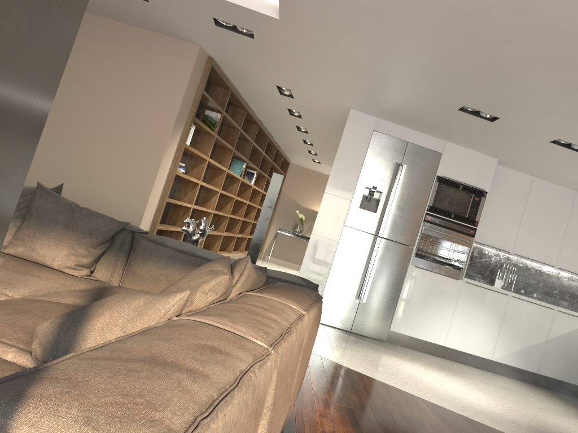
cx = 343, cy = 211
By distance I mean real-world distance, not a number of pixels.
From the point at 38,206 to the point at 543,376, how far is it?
18.8 ft

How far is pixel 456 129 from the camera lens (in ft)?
17.6

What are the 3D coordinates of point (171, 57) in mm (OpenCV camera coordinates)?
(-1801, -1616, 5212)

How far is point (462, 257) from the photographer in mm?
5960

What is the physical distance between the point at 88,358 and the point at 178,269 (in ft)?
6.23

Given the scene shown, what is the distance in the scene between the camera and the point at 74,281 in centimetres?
239

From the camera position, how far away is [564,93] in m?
3.68

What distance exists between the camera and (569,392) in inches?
240

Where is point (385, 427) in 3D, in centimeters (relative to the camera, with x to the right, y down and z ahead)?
(24, 127, 292)

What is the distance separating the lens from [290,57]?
15.5 ft

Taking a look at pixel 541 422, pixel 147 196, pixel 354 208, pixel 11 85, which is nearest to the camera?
pixel 11 85

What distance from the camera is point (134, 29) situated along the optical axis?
5.25 meters

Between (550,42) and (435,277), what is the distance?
11.2ft

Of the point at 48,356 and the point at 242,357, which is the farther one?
the point at 48,356

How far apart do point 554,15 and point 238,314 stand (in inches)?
94.5

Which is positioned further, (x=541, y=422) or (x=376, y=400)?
(x=541, y=422)

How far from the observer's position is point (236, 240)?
9.99 m

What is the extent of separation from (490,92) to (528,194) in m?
2.65

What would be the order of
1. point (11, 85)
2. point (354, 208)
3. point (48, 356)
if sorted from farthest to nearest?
1. point (354, 208)
2. point (48, 356)
3. point (11, 85)

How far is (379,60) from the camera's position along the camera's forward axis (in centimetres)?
413

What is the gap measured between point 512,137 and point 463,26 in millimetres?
2165

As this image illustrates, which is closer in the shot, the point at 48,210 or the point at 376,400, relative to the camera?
the point at 48,210

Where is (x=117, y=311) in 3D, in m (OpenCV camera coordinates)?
(-0.60, 0.27, 1.33)
